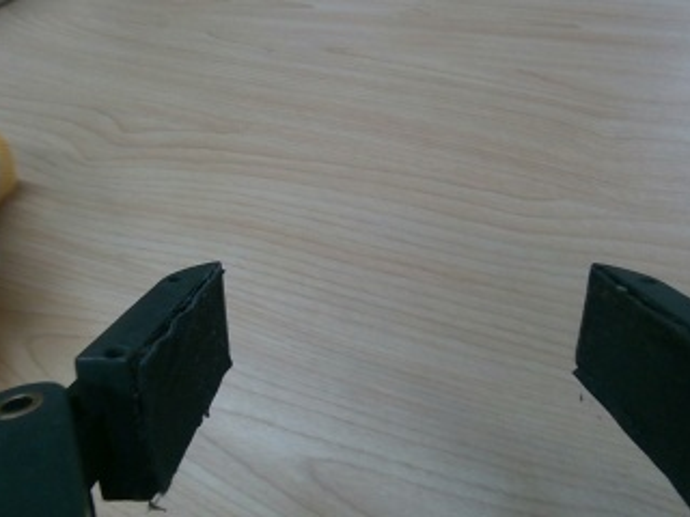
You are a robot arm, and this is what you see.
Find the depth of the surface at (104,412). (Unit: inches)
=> 2.6 in
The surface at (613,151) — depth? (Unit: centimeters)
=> 20.3 cm
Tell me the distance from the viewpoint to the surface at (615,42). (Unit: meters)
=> 0.257 m
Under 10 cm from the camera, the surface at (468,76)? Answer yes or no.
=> no
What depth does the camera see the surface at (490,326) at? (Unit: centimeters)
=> 15.7 cm
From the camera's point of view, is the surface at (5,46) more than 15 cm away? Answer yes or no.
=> yes
